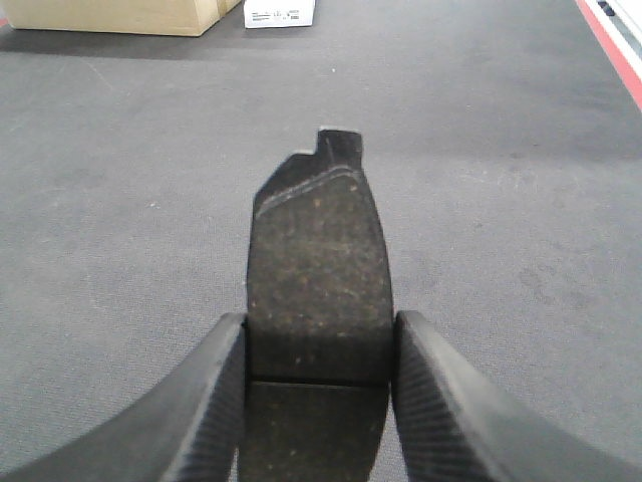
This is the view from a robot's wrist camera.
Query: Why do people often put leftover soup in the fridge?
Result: Keeping it cold slows the growth of bacteria, so it stays safe to eat for longer.
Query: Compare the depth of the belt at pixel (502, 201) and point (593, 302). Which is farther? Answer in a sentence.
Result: The belt at pixel (502, 201) sits farther back.
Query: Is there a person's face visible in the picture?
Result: No, there is no face in the picture.
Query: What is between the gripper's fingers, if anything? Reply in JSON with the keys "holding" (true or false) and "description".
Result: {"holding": true, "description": "a dark, smooth, rounded object with a narrow tip at the top"}
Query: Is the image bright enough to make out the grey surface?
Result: Yes, the lighting is even and bright enough to see the surface clearly, including its fine texture.
